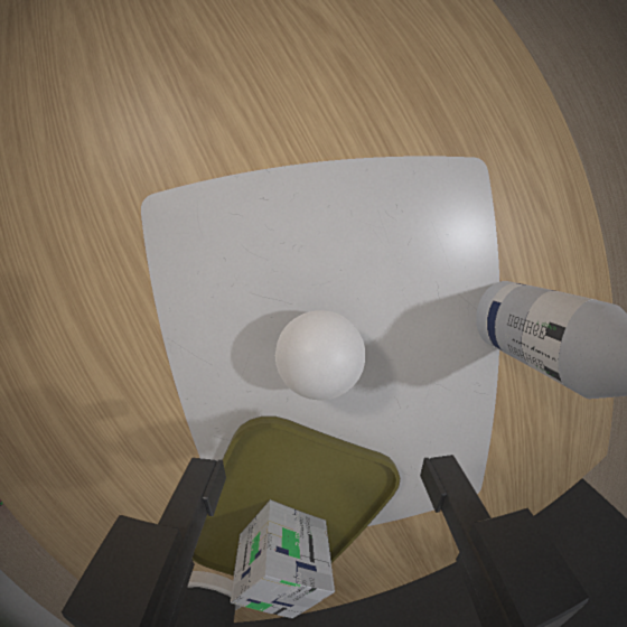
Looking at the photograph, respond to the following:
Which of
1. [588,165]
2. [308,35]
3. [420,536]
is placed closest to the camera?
[308,35]

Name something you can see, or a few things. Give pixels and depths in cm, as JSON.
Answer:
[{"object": "bottle", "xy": [559, 336], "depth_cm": 13.6}, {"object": "tray", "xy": [297, 484], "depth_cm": 24.5}, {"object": "ball", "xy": [320, 355], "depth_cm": 16.8}, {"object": "box", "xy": [282, 562], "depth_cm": 18.4}]

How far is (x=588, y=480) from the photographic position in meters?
1.256

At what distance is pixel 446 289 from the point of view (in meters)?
0.222

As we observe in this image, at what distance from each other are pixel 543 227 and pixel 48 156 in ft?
1.453

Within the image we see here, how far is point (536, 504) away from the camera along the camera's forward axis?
0.291 m

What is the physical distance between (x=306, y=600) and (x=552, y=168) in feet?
1.413

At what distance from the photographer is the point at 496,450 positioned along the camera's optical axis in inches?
10.24

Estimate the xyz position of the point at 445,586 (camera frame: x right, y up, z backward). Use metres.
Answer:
(0.223, -0.463, -0.352)

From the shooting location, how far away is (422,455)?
0.251 m

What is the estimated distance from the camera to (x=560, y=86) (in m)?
0.792

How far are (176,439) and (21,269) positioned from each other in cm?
21.5

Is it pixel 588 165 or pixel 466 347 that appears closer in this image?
pixel 466 347

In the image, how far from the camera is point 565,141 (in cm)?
20.1

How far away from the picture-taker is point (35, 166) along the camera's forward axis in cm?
17.8

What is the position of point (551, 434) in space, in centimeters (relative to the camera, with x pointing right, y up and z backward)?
(27.2, -13.9, -26.5)

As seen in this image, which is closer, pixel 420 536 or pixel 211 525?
pixel 211 525

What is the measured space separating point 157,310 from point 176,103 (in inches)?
6.27
